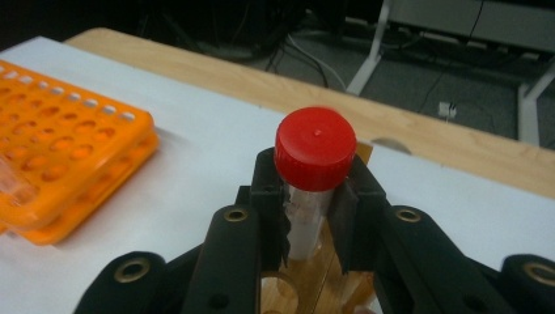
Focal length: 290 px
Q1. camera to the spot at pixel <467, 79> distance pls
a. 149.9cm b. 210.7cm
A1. a.

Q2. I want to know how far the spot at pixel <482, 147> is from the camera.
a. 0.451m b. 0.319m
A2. b.

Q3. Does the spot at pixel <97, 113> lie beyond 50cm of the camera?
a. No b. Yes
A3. a.

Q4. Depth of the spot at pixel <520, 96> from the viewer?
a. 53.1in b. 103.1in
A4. a.

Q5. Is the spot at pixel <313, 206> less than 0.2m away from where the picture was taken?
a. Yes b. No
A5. a.

